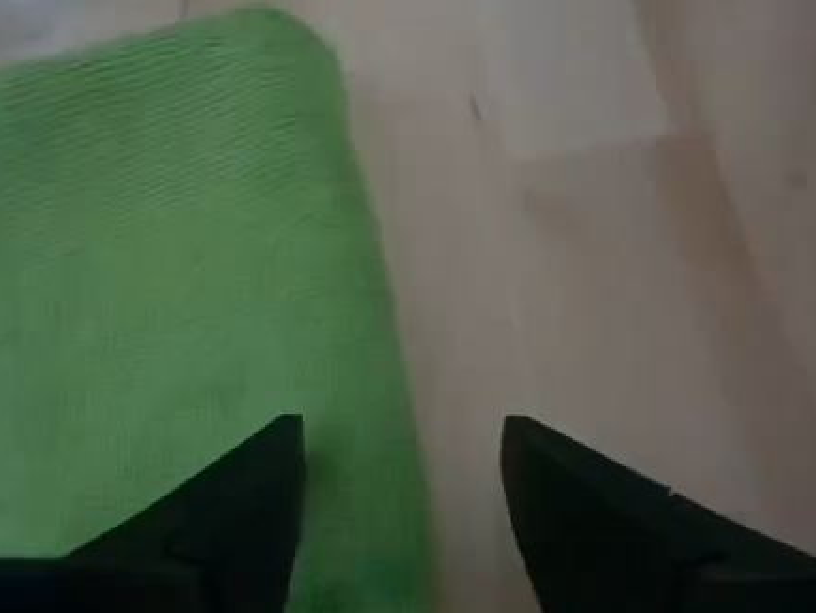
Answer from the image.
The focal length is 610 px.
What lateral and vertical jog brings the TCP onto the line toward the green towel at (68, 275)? 85 millimetres left, 19 millimetres up
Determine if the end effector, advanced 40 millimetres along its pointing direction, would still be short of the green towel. yes
